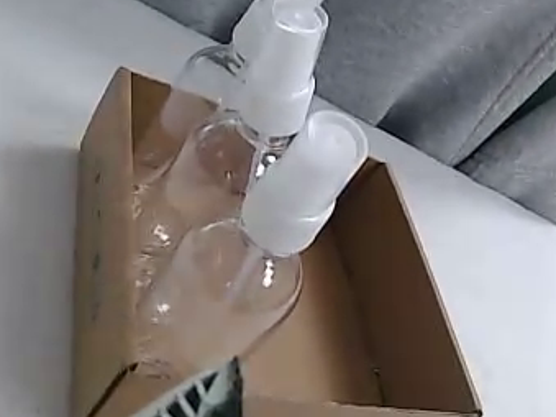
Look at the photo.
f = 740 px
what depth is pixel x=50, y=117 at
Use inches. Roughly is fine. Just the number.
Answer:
14
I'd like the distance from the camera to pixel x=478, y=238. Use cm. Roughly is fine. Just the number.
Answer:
49
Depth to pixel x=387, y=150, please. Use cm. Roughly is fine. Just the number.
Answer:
51
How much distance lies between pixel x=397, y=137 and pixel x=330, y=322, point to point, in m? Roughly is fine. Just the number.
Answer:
0.21
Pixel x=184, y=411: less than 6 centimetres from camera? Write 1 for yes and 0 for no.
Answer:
0
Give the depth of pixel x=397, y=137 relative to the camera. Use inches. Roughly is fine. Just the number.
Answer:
21
